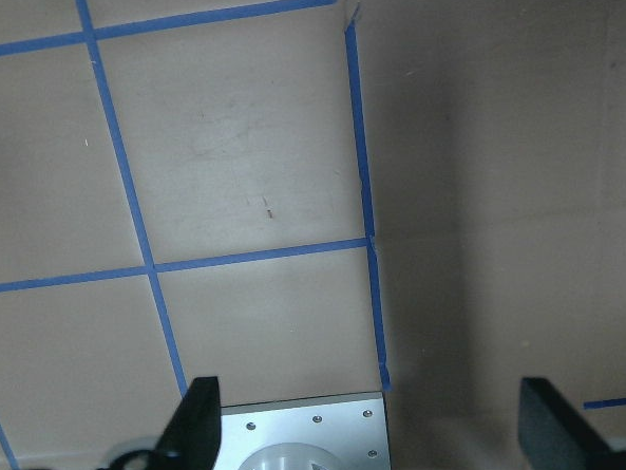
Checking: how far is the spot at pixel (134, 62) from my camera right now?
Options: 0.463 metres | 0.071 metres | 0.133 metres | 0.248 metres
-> 0.463 metres
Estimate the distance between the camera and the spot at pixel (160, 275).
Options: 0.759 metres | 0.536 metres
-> 0.536 metres
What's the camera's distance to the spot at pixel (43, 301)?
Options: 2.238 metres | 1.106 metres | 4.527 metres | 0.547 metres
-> 0.547 metres
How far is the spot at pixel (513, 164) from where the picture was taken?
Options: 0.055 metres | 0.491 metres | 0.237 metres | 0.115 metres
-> 0.491 metres
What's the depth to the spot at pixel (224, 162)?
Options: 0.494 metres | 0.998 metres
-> 0.494 metres
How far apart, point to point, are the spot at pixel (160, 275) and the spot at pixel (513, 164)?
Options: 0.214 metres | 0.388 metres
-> 0.388 metres
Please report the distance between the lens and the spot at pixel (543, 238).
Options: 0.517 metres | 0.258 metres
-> 0.517 metres
